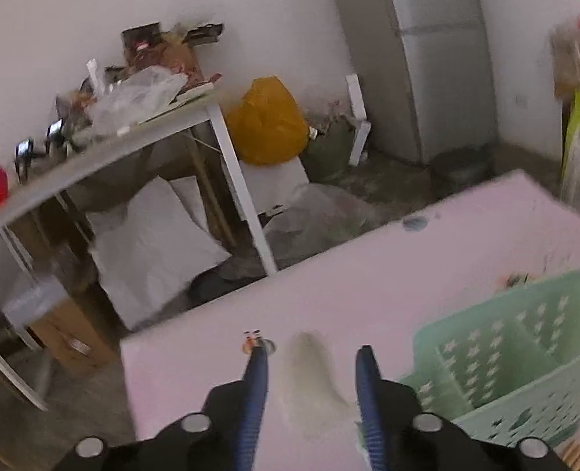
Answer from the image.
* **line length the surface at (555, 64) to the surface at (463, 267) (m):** 1.23
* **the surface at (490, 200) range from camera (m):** 0.53
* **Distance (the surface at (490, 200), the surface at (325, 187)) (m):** 0.89
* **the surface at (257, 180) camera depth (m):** 1.69
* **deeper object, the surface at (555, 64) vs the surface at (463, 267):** surface at (555, 64)
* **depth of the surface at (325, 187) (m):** 1.39
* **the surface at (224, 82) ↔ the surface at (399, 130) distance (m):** 1.01
